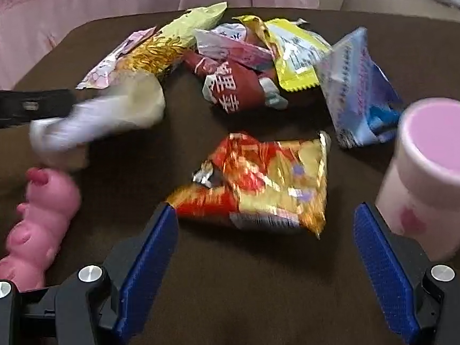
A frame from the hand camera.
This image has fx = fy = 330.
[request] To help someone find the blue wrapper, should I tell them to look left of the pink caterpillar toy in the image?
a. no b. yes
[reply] a
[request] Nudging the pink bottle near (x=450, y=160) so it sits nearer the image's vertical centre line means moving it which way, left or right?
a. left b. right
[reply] a
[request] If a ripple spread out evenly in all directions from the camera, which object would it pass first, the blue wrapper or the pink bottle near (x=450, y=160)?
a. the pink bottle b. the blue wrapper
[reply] a
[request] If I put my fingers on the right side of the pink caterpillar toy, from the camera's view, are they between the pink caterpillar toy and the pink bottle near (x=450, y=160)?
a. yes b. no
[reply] a
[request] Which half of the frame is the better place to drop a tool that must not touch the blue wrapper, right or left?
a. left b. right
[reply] a
